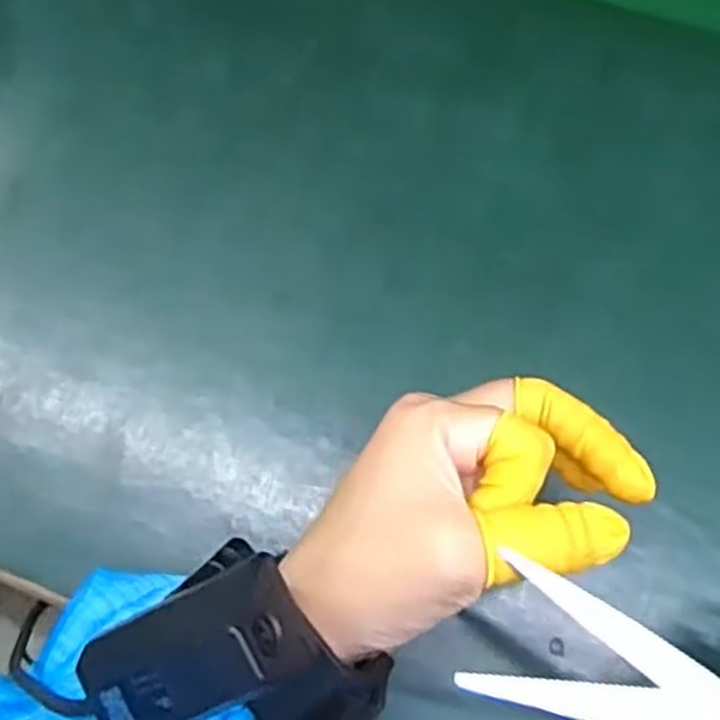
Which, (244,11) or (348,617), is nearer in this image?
(348,617)

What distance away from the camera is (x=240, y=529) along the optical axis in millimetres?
368

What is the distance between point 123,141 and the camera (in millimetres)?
414

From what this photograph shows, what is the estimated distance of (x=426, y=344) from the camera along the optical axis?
1.277 feet

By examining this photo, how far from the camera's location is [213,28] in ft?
1.421

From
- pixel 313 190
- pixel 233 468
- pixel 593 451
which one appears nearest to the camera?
pixel 593 451

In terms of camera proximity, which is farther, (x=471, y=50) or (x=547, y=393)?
(x=471, y=50)

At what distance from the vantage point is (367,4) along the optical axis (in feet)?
1.424

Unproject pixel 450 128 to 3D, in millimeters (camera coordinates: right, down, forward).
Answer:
(48, -125, 422)

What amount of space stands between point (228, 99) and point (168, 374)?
15.4cm

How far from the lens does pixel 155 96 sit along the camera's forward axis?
42.2 centimetres

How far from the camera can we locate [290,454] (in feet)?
1.228

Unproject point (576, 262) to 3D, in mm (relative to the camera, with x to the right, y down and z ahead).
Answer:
(105, -49, 397)

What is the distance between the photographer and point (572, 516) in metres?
0.271

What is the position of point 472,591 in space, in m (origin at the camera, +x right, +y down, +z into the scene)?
(0.033, 0.066, 0.258)

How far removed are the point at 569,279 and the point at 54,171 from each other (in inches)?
10.54

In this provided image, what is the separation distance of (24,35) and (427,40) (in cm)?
23.1

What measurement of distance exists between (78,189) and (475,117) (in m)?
0.213

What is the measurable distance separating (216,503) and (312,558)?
11.1cm

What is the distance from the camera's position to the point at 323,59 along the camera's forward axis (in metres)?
0.429

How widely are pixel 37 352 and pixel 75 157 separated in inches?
4.15

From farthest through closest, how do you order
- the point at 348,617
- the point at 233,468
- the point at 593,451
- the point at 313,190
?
the point at 313,190 > the point at 233,468 > the point at 593,451 > the point at 348,617
